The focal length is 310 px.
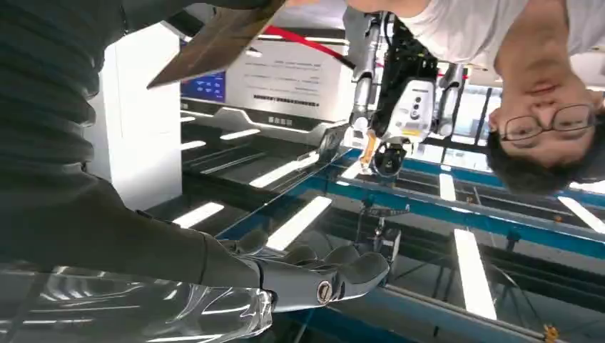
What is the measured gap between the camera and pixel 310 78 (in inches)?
289.42

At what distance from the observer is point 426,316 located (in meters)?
2.159

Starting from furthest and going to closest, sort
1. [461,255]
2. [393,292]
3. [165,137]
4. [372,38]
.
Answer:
[165,137]
[461,255]
[393,292]
[372,38]

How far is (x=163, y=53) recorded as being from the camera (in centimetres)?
344.1

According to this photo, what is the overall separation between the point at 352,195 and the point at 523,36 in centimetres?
390.4

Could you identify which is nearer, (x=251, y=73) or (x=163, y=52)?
(x=163, y=52)

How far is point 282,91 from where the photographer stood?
7.605 metres

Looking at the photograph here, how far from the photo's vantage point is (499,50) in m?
0.780

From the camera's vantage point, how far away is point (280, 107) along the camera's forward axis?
7.725m

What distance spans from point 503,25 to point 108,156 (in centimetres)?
334.9

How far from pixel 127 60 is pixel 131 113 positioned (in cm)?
52.9

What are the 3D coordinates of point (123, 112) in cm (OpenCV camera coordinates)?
(-181.5, -62.2, 311.2)

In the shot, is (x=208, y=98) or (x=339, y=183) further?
(x=208, y=98)

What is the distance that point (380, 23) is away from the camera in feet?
5.519

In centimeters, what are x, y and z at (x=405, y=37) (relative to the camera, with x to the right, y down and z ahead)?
(57.7, -76.4, 172.3)

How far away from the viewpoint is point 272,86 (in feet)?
25.042

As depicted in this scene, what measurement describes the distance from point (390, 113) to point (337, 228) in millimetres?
2166

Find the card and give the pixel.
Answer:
(213, 39)
